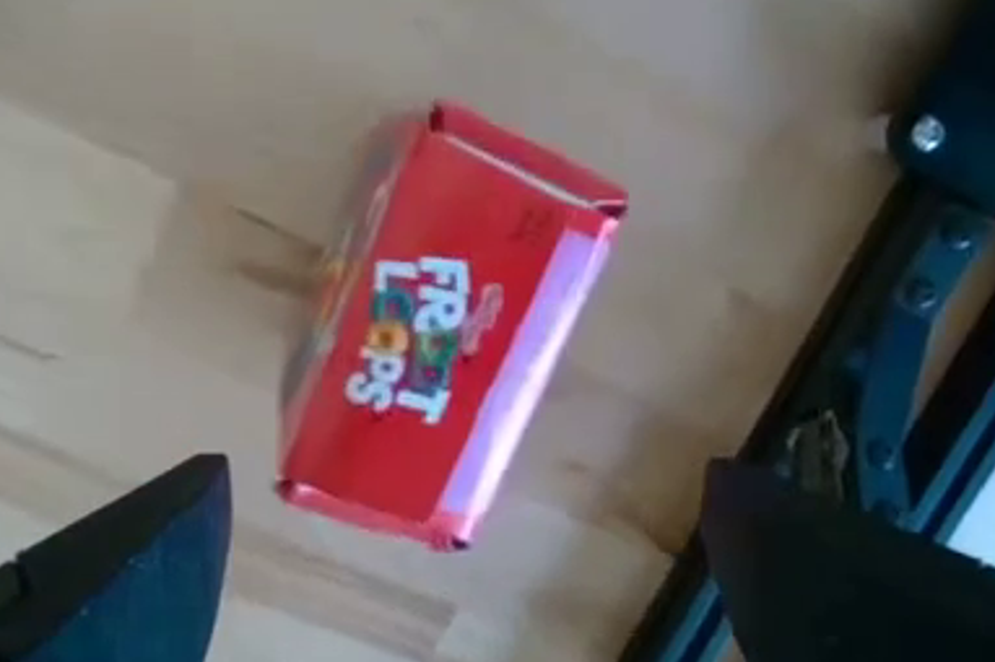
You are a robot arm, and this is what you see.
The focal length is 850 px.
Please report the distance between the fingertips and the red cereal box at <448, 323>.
approximately 4.2 cm
